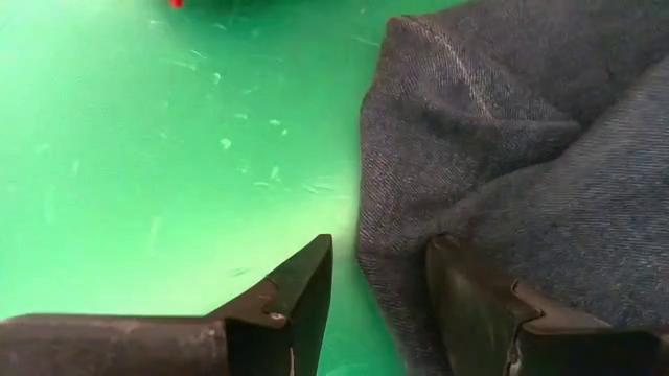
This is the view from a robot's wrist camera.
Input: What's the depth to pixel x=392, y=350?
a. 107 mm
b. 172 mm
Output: a
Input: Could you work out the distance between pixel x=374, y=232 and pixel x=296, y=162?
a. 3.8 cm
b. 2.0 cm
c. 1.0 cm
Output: a
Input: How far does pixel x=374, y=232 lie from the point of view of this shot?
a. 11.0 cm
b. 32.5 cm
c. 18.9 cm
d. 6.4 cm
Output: a
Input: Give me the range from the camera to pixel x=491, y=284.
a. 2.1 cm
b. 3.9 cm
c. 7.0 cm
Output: c
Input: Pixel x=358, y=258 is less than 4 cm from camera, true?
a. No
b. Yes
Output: a
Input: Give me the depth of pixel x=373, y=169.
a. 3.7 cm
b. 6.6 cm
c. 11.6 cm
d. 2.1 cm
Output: c
